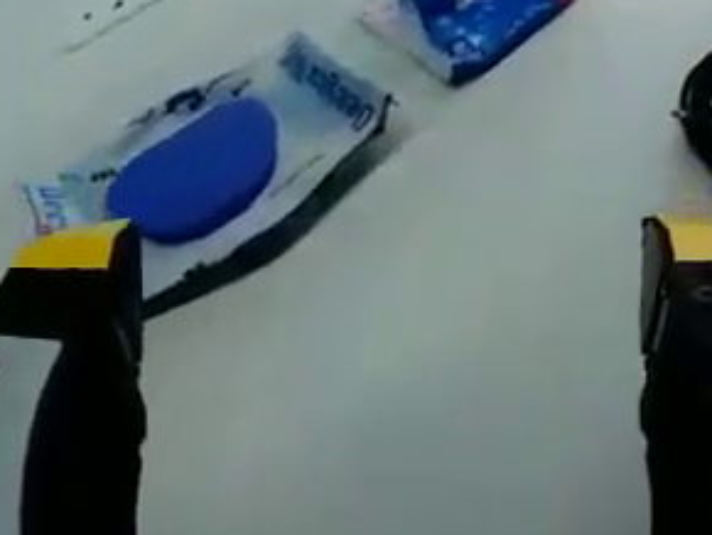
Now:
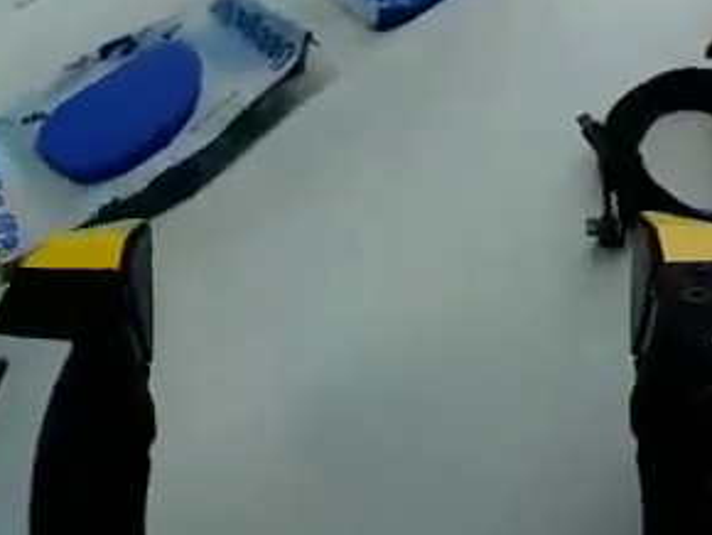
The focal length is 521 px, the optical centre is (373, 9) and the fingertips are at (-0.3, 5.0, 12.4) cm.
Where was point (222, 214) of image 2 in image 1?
[304, 276]
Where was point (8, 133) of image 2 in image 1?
[76, 190]
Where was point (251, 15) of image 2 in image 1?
[327, 74]
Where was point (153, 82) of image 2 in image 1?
[226, 141]
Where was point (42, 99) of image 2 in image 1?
[110, 155]
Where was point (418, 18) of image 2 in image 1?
[490, 72]
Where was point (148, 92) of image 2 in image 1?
[222, 151]
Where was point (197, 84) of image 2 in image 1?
[274, 144]
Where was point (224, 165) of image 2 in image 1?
[307, 228]
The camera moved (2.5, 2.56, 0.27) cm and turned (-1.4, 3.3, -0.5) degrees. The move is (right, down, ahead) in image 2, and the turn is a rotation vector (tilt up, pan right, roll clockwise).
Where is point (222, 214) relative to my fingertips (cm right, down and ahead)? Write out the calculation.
In image 1: (304, 276)
Lens distortion: too large to triangulate
Estimated depth ≈ 21.8 cm
Right of the camera ≈ -6.9 cm
Down from the camera ≈ 9.4 cm
From the fingertips = (right, down, depth) - fingertips = (-6.9, 9.4, 21.8) - (-0.3, 5.0, 12.4) = (-6.6, 4.4, 9.4) cm
Is that point where the fingertips would close? no
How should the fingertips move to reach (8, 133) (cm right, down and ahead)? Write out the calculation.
In image 1: (76, 190)
Lens distortion: too large to triangulate
Estimated depth ≈ 24.7 cm
Right of the camera ≈ -21.7 cm
Down from the camera ≈ 7.4 cm
From the fingertips = (right, down, depth) - fingertips = (-21.7, 7.4, 24.7) - (-0.3, 5.0, 12.4) = (-21.4, 2.4, 12.3) cm
Is that point where the fingertips would close? no
